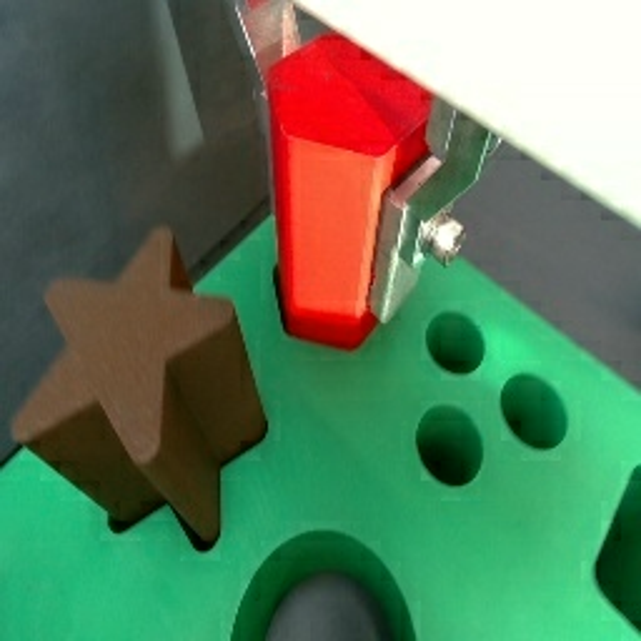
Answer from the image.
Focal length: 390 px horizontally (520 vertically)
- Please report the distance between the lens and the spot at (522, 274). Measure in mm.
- Approximately 227 mm.
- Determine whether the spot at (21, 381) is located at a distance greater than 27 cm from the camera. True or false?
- false
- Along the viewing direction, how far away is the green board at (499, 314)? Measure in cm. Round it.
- It's 16 cm away.
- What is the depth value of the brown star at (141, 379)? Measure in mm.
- Approximately 96 mm.
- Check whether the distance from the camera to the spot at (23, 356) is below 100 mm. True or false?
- false
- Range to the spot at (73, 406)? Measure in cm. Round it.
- 9 cm or so.
